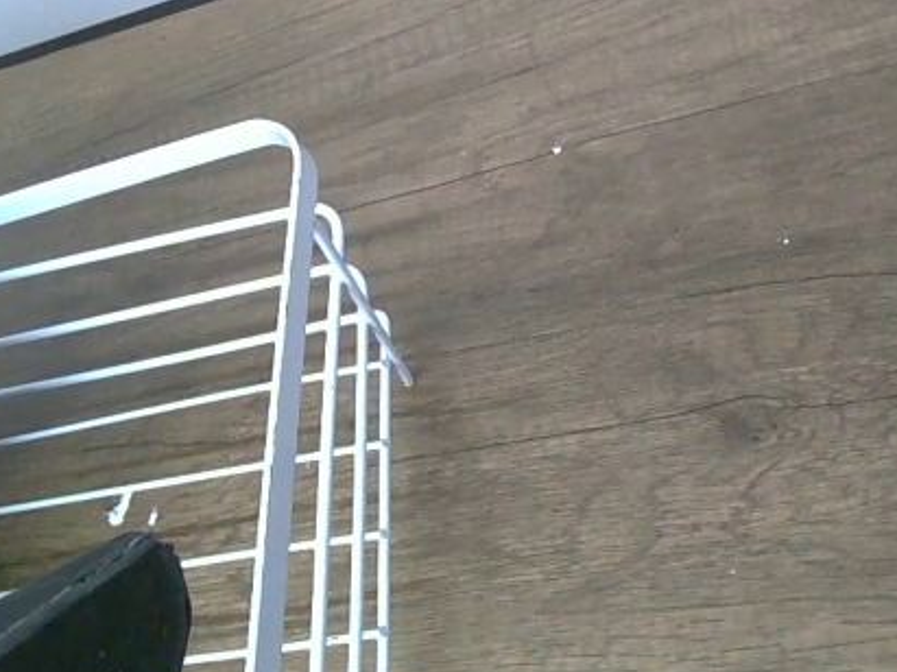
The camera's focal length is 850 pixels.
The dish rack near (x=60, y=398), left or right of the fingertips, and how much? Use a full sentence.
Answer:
For the fingers to line up with the dish rack, the hand should shift 22.5 cm left.
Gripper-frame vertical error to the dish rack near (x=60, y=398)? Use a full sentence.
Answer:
The TCP, moving up or down in the gripper frame to center on the dish rack near (x=60, y=398), needs to go 13.3 cm down.
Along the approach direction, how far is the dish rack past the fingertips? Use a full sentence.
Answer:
Along the tool axis, the dish rack sits beyond the tool tip by 23.8 cm.
